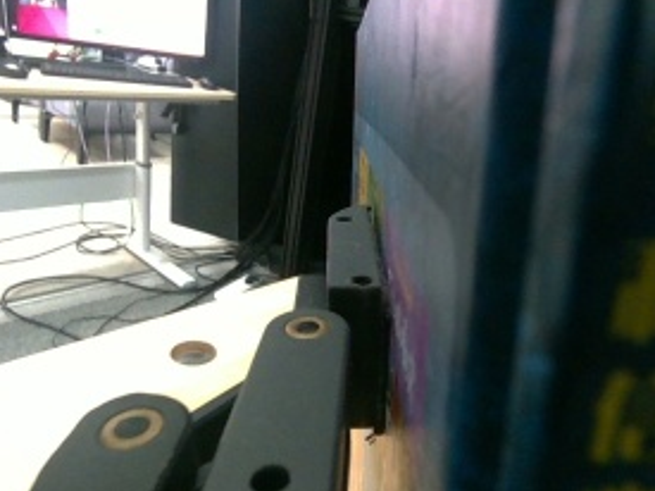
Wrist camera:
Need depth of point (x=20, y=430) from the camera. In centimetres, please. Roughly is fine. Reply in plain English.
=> The distance from the camera to point (x=20, y=430) is 44cm.
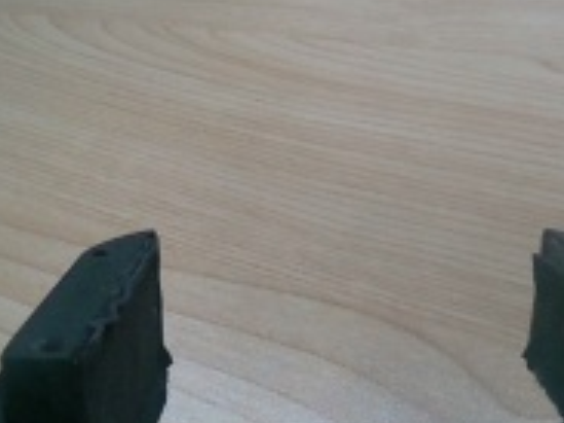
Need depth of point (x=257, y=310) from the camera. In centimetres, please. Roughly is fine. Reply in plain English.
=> The distance from the camera to point (x=257, y=310) is 16cm.
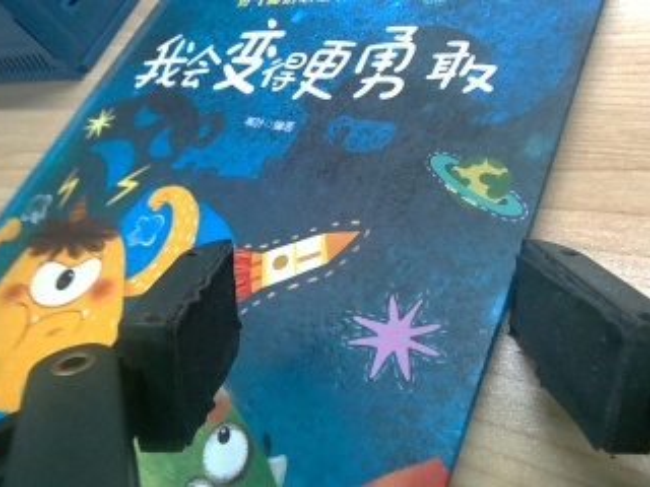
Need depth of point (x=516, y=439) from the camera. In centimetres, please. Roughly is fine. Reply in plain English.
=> The distance from the camera to point (x=516, y=439) is 9cm.
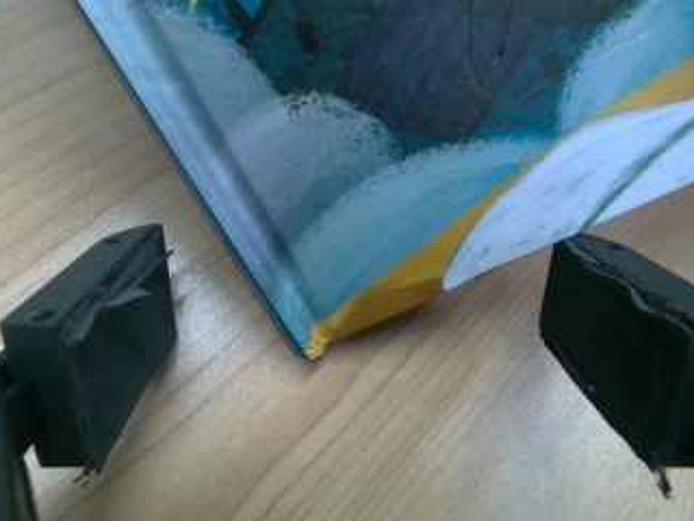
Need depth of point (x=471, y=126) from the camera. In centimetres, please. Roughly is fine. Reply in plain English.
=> The distance from the camera to point (x=471, y=126) is 9cm.
